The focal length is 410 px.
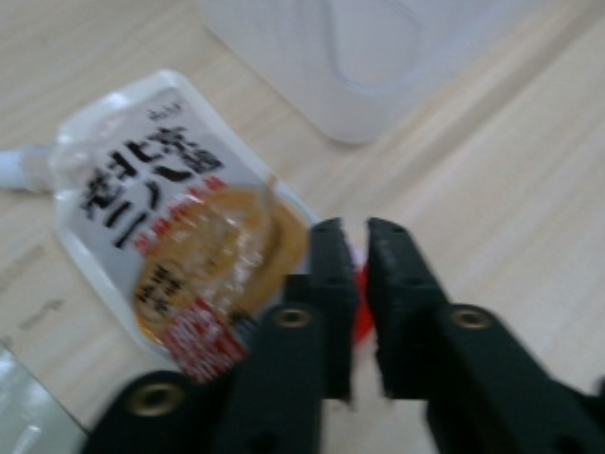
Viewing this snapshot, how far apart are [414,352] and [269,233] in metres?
0.101

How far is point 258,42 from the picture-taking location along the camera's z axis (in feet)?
0.619

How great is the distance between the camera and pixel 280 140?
20.3cm

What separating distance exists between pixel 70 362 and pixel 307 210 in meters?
0.114

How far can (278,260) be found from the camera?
16.1cm

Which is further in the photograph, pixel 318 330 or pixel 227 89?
pixel 227 89

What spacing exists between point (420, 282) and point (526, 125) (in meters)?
0.171

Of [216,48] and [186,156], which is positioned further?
[216,48]

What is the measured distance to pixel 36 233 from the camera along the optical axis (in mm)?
188

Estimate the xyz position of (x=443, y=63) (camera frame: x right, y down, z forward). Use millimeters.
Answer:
(60, -70, 173)

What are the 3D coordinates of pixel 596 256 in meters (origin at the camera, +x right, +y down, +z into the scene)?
(0.131, 0.013, 0.177)

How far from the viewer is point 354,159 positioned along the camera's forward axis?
0.650 ft

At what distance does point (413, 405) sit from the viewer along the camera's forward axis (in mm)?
156

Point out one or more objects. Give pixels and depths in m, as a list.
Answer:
- white sauce pouch [172,229]: 0.167 m

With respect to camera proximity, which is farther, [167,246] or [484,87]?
[484,87]

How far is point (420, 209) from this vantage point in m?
0.187

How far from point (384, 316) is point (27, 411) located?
15.4 cm

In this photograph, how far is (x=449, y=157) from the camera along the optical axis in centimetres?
19.7
